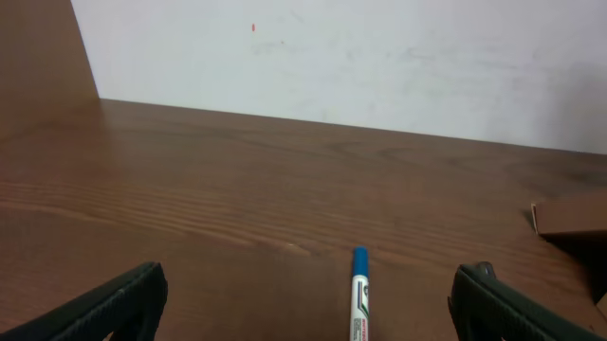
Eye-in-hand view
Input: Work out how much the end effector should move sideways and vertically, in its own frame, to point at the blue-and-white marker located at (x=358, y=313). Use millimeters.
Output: 44mm to the right / 142mm down
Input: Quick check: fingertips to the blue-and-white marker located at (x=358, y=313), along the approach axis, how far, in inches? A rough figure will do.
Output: 4in
